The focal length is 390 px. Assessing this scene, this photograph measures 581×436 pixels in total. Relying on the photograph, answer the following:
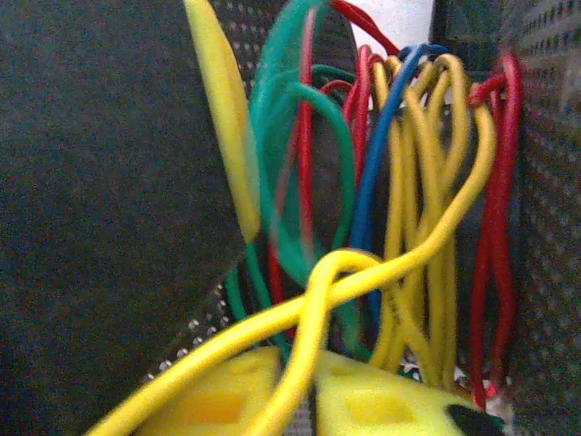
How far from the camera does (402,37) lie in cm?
28.4

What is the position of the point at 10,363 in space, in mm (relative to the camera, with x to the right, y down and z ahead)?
(-29, 15, 40)

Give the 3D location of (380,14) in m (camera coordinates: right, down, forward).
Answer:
(0.069, -0.155, 0.294)

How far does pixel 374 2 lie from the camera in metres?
0.299

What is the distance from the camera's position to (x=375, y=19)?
0.967 feet

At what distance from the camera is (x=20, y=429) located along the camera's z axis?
0.140 ft

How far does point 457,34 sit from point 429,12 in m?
0.080

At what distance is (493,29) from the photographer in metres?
0.217

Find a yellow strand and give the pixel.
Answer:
[410,266]

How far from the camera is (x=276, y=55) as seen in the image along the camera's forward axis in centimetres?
9.2

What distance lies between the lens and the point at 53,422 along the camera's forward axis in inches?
1.73

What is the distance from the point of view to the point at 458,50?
0.225 meters
